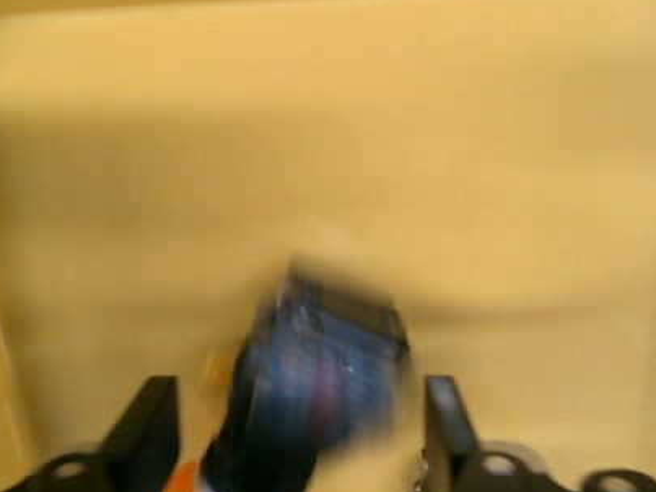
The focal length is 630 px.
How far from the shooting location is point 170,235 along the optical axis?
171 mm

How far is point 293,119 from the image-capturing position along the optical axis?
0.526 ft

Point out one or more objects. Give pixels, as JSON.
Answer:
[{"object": "blurred yellow button", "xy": [218, 372]}]

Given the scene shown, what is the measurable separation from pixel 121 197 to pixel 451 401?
0.098m

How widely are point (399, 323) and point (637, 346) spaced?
76 millimetres

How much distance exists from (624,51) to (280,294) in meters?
0.109

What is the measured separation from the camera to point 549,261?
0.180m

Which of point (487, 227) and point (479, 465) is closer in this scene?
point (479, 465)

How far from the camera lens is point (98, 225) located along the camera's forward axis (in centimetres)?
16.9

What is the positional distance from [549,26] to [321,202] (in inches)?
2.91

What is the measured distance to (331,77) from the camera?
157mm

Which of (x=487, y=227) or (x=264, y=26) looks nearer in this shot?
(x=264, y=26)

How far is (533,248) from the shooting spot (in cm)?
17.8

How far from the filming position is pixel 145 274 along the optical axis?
175mm

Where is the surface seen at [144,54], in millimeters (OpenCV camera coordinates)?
(-46, -47, 152)

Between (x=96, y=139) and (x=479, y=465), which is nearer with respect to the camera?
(x=479, y=465)

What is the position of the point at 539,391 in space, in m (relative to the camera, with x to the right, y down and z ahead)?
(0.065, 0.044, 0.197)

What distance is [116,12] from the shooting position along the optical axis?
5.80 inches
